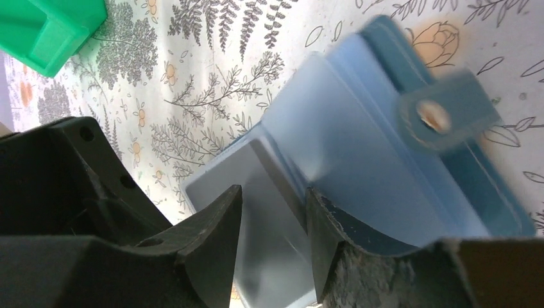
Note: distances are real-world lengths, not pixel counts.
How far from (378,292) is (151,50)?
24.5cm

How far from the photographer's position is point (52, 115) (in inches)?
16.20

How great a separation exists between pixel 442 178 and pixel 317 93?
67 mm

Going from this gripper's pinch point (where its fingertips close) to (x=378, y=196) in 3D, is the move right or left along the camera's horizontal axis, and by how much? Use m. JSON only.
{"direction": "right", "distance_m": 0.047}

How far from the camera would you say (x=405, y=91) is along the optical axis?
0.114 metres

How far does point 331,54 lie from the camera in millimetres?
133

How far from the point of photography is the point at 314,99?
0.139m

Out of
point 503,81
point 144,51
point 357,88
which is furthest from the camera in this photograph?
point 144,51

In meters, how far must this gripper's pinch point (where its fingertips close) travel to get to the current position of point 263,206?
0.011

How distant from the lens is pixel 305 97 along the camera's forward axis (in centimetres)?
14.3

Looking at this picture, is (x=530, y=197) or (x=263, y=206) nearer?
(x=530, y=197)

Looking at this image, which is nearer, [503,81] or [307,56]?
[503,81]

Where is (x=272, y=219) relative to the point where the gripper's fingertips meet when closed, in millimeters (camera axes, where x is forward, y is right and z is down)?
(2, 0, 16)

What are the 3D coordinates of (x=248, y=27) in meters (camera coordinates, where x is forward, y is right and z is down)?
(0.166, -0.016, -0.078)

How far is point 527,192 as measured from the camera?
100mm

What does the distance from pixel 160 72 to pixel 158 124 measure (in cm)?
4.4

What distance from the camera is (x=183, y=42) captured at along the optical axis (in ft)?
0.669

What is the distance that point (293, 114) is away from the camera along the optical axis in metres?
0.148

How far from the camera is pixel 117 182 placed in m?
0.148

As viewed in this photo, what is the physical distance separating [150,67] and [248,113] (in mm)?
118

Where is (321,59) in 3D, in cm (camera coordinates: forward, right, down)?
(13.5, 2.3, -4.7)

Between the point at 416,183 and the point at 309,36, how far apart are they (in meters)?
0.088

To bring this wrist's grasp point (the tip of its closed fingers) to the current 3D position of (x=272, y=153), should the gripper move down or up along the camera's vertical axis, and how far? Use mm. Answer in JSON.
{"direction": "up", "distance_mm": 20}

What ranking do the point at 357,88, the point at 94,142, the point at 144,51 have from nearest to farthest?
the point at 357,88
the point at 94,142
the point at 144,51

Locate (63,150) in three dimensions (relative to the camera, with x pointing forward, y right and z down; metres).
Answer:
(0.140, -0.108, -0.003)

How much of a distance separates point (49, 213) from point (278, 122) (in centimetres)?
12.7

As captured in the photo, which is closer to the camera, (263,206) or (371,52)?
(371,52)
